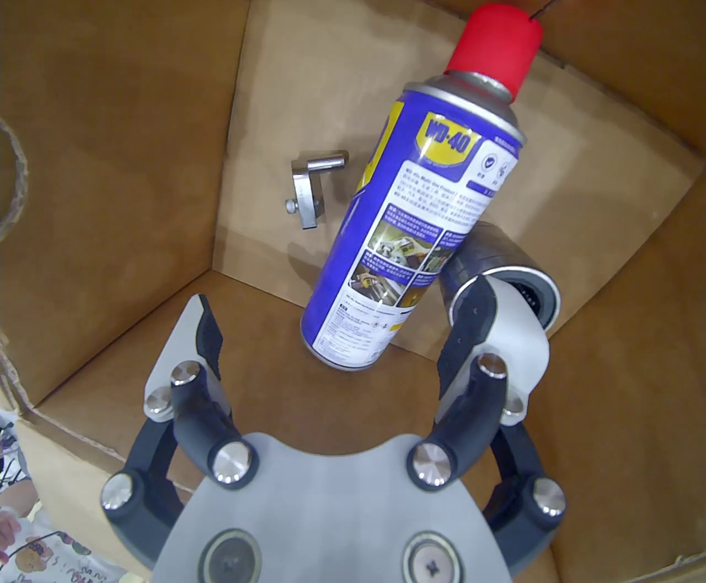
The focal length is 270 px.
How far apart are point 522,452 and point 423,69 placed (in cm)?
18.1

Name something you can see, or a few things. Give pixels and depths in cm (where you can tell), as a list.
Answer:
- red cap (496, 50): 9.8 cm
- short metal cylinder (499, 266): 11.7 cm
- small metal bracket (311, 188)

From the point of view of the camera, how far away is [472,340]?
0.079m

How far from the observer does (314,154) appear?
0.172 metres

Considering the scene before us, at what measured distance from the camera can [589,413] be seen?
155mm

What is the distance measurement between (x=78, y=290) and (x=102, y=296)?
0.58 inches

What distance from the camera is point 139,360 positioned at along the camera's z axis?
5.82 inches

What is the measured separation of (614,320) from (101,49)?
0.298 meters

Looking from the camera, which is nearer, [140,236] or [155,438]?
[155,438]

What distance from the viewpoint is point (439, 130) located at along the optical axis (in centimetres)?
10.1

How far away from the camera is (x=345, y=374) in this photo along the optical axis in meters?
0.191

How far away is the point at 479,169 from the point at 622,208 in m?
0.130

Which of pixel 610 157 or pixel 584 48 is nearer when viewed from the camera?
pixel 584 48

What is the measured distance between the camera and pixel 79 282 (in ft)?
0.381

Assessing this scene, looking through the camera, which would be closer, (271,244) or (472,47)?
(472,47)

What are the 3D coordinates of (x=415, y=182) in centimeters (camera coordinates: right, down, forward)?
(2.9, -4.3, 11.1)

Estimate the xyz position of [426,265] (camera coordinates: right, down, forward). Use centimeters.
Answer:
(4.0, -0.8, 13.1)

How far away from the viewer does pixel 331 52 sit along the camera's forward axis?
144 mm
